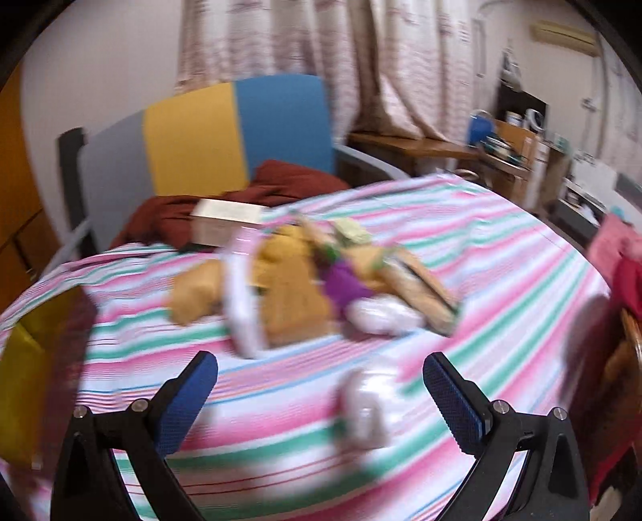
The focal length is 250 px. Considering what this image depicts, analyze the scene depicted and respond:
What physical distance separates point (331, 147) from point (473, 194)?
0.65m

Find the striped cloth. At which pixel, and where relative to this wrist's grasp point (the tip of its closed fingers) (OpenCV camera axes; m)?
(502, 257), offset (0.290, -0.074, 0.184)

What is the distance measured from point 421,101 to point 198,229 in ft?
4.40

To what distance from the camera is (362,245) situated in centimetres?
28.0

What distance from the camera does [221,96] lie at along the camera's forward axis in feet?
2.31

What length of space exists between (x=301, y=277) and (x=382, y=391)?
0.399 feet

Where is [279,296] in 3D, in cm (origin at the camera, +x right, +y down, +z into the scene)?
(-3.5, 1.4, 21.7)

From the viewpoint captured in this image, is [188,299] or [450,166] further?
[450,166]

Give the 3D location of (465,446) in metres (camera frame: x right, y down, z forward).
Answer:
(0.051, 0.058, 0.060)

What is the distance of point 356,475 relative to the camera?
130 mm

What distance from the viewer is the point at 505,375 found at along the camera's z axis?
0.17 meters

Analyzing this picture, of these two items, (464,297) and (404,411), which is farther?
(464,297)

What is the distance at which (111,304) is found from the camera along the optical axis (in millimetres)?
261

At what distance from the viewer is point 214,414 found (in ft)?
0.55

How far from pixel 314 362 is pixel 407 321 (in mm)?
92

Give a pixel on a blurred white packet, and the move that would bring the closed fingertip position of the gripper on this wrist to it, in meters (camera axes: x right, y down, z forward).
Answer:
(363, 413), offset (0.027, 0.049, 0.011)

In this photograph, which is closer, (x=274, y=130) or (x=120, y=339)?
(x=120, y=339)

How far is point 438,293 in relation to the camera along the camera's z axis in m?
0.23

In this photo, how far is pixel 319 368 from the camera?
0.20m
